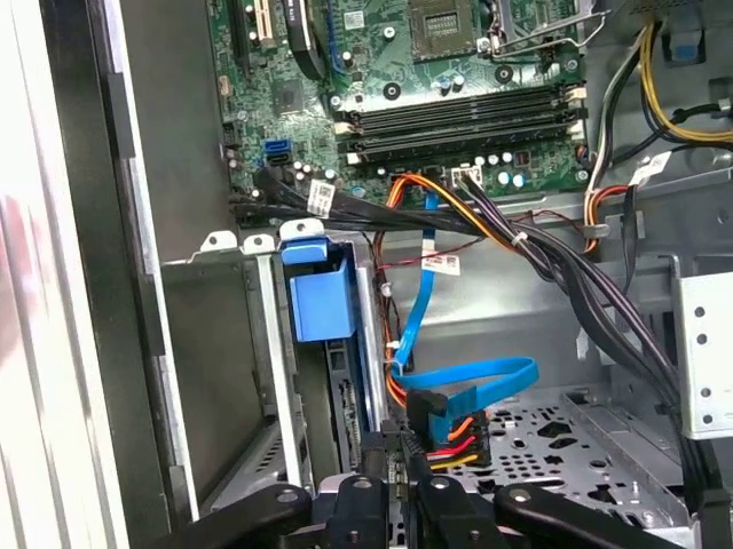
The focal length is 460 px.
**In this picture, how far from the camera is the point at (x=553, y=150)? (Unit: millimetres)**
301 millimetres

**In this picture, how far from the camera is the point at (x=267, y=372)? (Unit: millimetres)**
342 millimetres

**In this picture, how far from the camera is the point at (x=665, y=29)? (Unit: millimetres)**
287 millimetres

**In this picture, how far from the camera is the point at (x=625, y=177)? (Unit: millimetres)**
305 millimetres

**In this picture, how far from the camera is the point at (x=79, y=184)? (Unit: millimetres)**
166 millimetres

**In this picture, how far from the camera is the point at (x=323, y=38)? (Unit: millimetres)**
274 millimetres

